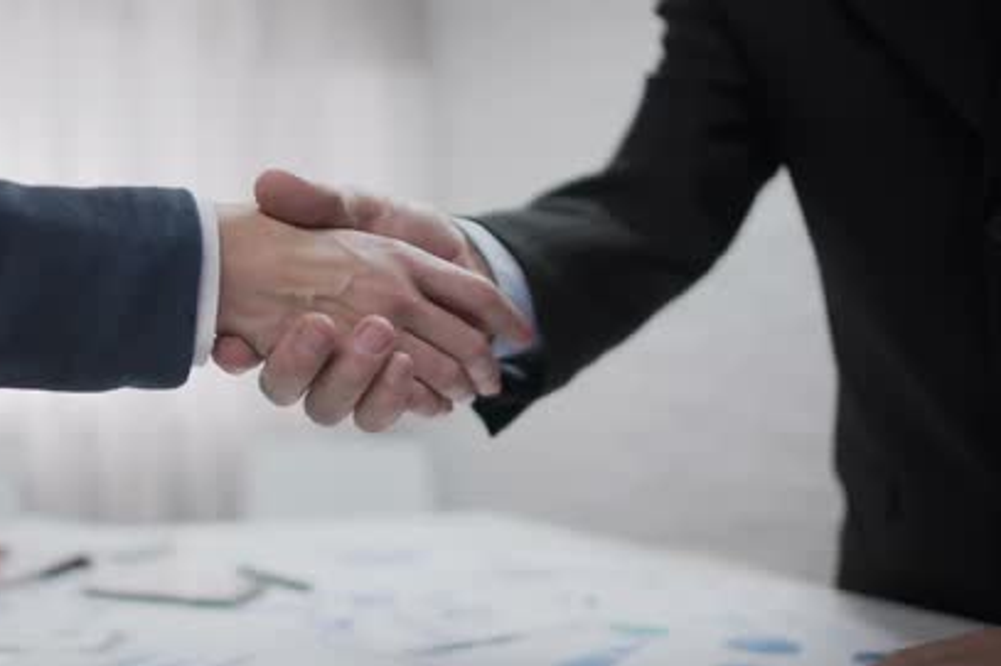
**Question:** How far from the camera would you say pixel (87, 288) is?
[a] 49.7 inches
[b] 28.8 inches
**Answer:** [b]

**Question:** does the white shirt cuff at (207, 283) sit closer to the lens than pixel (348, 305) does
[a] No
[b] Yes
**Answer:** [b]

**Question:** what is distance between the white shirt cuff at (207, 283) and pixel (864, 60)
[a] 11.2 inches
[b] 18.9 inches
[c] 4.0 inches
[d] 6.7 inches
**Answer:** [b]

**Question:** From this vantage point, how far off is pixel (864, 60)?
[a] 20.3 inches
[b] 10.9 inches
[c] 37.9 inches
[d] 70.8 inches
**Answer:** [c]

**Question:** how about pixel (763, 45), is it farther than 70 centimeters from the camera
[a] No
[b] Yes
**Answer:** [b]

